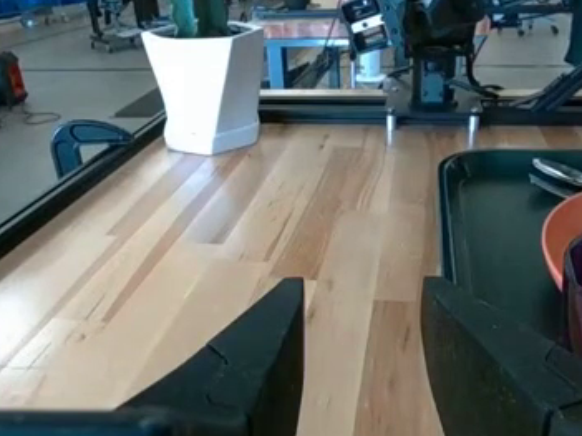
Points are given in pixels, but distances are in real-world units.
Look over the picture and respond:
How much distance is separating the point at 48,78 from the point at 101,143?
5037 millimetres

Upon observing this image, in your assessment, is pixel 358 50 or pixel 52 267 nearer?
pixel 52 267

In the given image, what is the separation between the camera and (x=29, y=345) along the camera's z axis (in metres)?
0.369

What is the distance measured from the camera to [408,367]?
321 mm

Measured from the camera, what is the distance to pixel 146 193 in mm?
577

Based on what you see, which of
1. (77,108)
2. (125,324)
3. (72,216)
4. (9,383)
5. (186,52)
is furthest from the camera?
(77,108)

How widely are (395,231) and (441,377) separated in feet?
1.253

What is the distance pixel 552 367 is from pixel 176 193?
530mm

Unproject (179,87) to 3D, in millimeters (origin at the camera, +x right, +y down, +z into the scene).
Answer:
(-131, -156, 645)

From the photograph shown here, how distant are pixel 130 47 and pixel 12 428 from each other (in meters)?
6.407

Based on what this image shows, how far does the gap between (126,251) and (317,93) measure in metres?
0.466

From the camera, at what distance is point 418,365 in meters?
0.321

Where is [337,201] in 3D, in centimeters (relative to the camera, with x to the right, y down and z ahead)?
(4.7, -1.7, 52.9)

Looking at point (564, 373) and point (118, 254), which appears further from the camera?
point (118, 254)

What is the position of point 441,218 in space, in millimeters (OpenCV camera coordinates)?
(125, 0, 437)

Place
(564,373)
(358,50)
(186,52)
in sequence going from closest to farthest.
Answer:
1. (564,373)
2. (358,50)
3. (186,52)

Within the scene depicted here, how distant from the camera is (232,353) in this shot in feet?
0.236

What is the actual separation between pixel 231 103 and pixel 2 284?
328 mm

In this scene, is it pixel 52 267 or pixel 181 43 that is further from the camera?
pixel 181 43

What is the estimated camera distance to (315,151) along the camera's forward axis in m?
0.657

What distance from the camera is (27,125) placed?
3.912m

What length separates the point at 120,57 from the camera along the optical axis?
5.609 meters

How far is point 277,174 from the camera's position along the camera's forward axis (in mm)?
601
